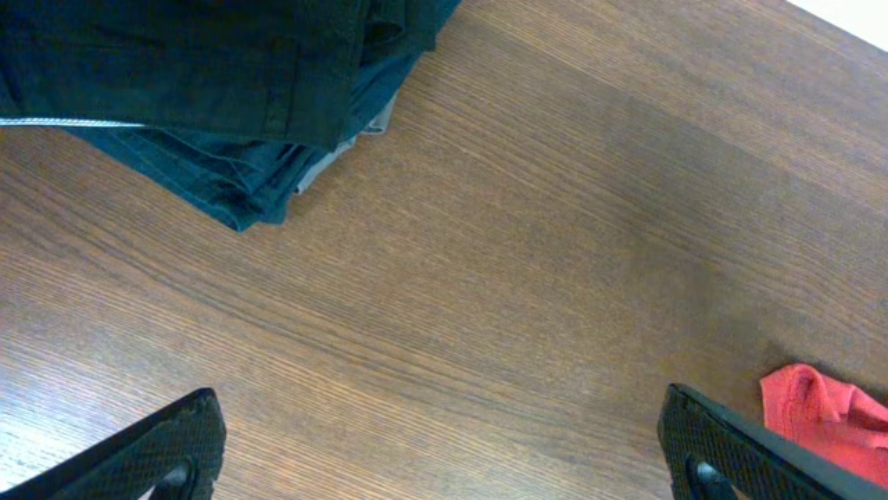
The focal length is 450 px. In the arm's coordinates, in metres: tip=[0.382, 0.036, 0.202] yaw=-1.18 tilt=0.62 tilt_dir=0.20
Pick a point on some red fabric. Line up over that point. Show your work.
Red fabric: at (822, 411)
Spot straight below the gripper: (399, 349)
Gap right in the picture: about 0.310 m
Gap up in the picture: about -0.045 m
Picture right, in the arm's axes = (cos(yaw), sin(yaw)) = (cos(-1.18), sin(-1.18)) = (0.381, -0.925)
Picture up, in the arm's axes = (-sin(yaw), cos(yaw)) = (0.925, 0.381)
Move = gap right * picture right + gap up * picture up = 0.310 * (0.381, -0.925) + (-0.045) * (0.925, 0.381) = (0.076, -0.304) m
Goal = tip + move = (0.382, 0.036) + (0.076, -0.304) = (0.458, -0.268) m
Length of the move = sqrt(0.076^2 + (-0.304)^2) = 0.313 m
Lined up before moving (within 0.02 m)? 0.313 >= 0.02, so no
